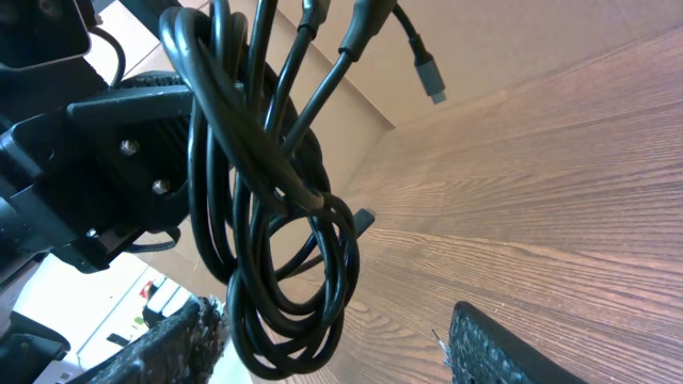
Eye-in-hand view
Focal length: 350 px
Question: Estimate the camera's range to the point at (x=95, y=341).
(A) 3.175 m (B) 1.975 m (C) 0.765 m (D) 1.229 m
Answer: (A) 3.175 m

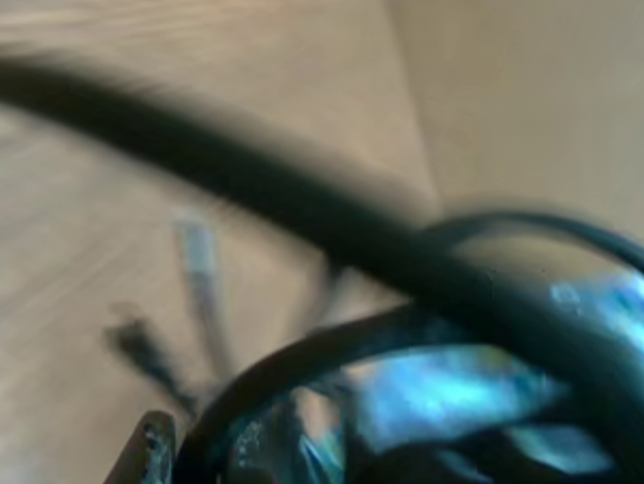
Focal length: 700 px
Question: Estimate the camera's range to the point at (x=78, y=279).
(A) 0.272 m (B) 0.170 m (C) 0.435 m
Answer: (C) 0.435 m

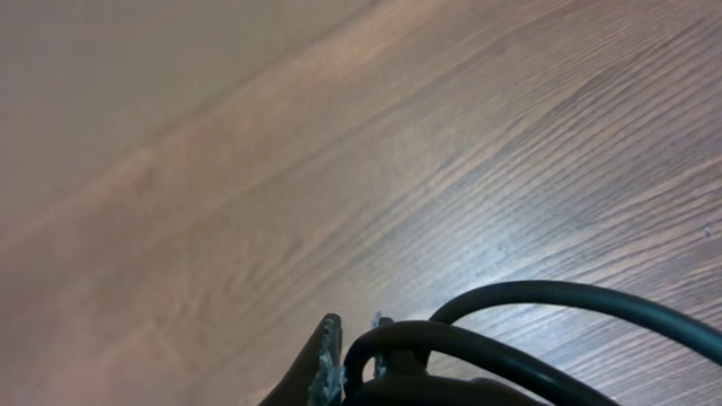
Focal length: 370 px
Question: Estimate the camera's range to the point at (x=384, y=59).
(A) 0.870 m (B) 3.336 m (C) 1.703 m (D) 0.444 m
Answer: (D) 0.444 m

